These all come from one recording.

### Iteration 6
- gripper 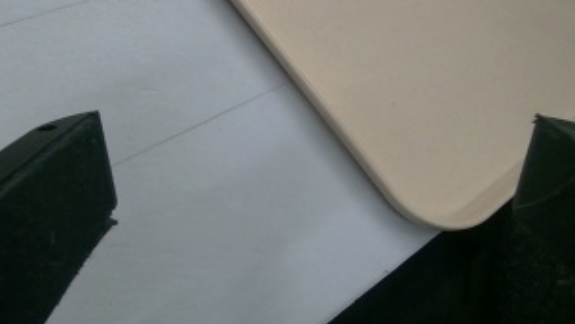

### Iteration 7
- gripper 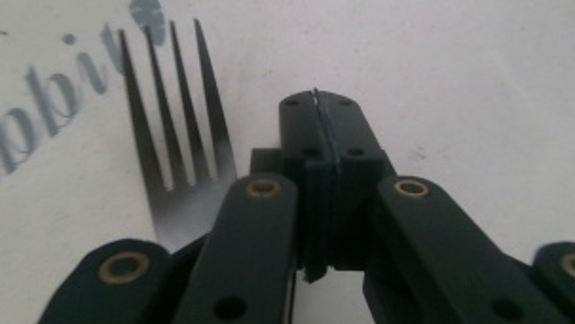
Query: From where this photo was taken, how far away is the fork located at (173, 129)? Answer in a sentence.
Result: In camera coordinates, the fork located at (173, 129) has a depth of 11.0 cm.
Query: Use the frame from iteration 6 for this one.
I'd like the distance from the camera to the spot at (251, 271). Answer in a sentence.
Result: The range from the camera to the spot at (251, 271) is 17.2 cm.
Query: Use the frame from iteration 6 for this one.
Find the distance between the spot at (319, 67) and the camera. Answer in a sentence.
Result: From where the picture was taken, the spot at (319, 67) is about 22.4 cm away.
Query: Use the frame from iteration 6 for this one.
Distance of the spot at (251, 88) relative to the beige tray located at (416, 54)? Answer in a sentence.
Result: From the beige tray located at (416, 54) to the spot at (251, 88) it is 10.3 cm.
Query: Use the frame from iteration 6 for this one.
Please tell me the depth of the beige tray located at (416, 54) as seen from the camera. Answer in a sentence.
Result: The beige tray located at (416, 54) has a depth from the camera of 24.4 cm.
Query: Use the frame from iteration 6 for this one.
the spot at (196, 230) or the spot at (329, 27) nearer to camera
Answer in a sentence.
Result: Of the spot at (196, 230) and the spot at (329, 27), the lower depth value goes to the spot at (196, 230).
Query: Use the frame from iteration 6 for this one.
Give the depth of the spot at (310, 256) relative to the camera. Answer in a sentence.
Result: Looking through the camera, the spot at (310, 256) is about 18.0 cm away.
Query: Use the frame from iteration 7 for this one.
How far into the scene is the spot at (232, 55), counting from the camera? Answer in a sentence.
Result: The camera's distance to the spot at (232, 55) comes out to 11.5 cm.
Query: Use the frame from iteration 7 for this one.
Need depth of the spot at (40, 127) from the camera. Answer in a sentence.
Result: The spot at (40, 127) lies at roughly 10.2 cm from the camera.
